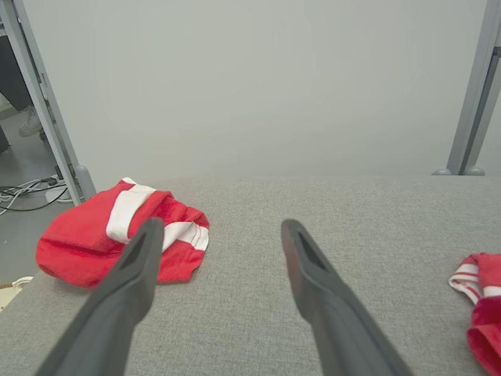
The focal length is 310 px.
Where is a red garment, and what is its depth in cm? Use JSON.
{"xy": [88, 233], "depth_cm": 28.3}
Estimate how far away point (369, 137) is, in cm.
66.7
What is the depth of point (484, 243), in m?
0.27
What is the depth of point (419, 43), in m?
0.56
